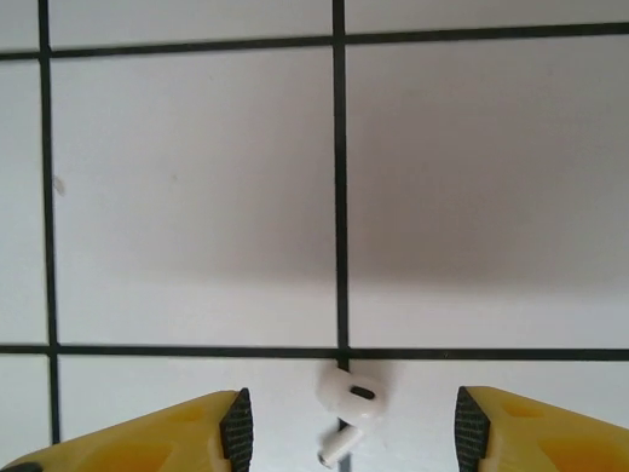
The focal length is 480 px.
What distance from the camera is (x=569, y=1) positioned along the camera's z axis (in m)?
0.141

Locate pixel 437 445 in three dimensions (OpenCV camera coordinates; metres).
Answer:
(0.039, 0.067, 0.150)

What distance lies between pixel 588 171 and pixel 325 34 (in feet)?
0.303

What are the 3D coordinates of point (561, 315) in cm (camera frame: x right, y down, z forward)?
(7.7, 2.5, 14.4)

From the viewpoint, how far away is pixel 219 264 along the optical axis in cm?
15.9

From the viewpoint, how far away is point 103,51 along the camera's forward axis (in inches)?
6.40

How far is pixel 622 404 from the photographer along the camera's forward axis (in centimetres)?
14.1

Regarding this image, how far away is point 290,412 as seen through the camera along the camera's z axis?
156mm

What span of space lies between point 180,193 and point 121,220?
0.074 ft

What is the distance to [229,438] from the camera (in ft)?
0.269

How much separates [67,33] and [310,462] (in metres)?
0.164

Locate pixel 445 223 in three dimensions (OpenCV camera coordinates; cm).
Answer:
(4.1, -0.4, 14.8)

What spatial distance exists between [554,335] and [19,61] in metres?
0.198

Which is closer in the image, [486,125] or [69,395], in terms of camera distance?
[486,125]

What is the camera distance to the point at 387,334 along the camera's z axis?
151 millimetres

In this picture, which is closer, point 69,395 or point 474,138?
point 474,138

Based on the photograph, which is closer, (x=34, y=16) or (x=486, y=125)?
(x=486, y=125)

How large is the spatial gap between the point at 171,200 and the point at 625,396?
0.517 ft

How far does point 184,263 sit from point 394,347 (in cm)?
7.4

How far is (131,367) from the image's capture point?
0.164 meters

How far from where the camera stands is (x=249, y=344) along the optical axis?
0.158 m
